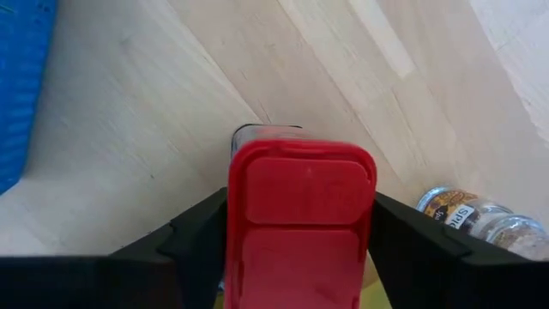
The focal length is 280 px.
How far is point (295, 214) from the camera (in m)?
0.086
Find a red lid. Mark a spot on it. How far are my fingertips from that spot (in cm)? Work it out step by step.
Where the fingertips would meet: pixel (300, 201), depth ≈ 10.9 cm
Red lid: pixel (299, 193), depth ≈ 8.5 cm
Forward = object depth - fingertip depth = 8.5 - 10.9 = -2.4 cm
Right of the fingertips ≈ -0.3 cm
Down from the fingertips ≈ -0.7 cm
Total distance = √(forward² + right² + down²) = √((-2.4)² + (-0.3)² + (-0.7)²) = 2.5 cm
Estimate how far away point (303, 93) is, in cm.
16.2
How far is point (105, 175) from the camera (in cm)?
15.6
